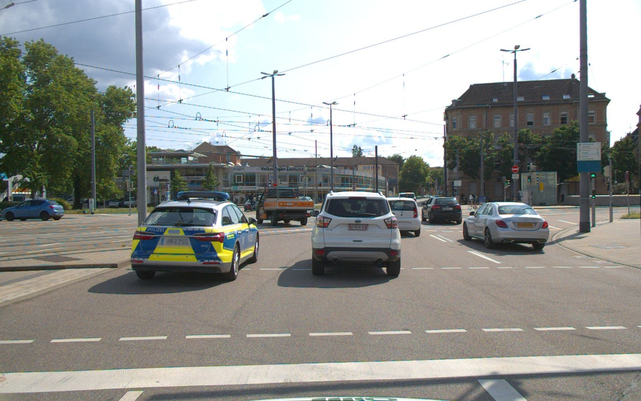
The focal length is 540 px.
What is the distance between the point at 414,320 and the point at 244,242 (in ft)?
16.8

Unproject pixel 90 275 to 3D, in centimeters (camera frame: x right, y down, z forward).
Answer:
(-455, 143, 1042)

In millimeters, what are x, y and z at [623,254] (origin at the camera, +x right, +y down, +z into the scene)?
(8410, 1540, 15236)

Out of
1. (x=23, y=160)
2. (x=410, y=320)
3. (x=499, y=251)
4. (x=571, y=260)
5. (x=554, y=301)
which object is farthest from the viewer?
(x=23, y=160)

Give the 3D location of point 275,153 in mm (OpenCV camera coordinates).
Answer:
(-5262, -4349, 56436)

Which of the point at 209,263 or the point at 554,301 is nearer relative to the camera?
the point at 554,301

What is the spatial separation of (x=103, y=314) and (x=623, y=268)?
1138 cm

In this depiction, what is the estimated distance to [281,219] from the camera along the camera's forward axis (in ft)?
92.1

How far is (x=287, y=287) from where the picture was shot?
9353 mm

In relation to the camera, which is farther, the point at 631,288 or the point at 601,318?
the point at 631,288

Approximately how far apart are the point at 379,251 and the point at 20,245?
1387 centimetres

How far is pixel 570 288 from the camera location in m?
9.56

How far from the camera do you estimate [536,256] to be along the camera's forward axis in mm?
14902

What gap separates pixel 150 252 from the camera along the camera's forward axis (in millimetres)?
9132

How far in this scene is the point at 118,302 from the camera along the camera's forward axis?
7.96 metres

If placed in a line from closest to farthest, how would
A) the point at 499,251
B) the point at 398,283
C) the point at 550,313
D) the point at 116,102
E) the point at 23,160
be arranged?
the point at 550,313, the point at 398,283, the point at 499,251, the point at 23,160, the point at 116,102

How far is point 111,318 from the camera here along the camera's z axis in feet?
22.3

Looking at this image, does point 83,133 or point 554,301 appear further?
point 83,133

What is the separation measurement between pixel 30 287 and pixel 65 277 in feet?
3.54

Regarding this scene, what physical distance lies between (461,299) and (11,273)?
8.88 meters

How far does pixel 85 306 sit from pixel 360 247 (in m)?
4.76

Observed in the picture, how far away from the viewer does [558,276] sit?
36.5ft

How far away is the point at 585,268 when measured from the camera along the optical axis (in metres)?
12.5
